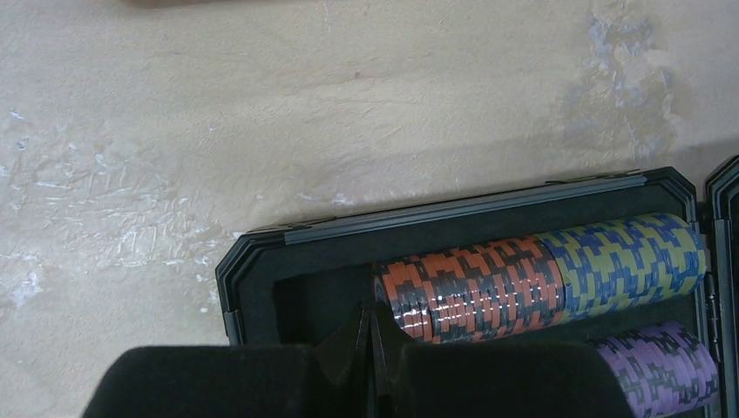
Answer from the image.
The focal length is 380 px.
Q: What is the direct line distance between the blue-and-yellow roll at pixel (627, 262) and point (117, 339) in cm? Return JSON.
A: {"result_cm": 23.0}
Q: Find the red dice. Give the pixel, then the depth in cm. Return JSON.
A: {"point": null, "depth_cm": null}
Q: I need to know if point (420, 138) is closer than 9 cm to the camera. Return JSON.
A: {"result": false}
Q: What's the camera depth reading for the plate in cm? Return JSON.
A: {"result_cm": null}
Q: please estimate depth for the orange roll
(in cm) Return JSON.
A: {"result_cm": 13.9}
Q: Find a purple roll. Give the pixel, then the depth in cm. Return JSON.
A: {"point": [658, 367], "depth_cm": 15.4}
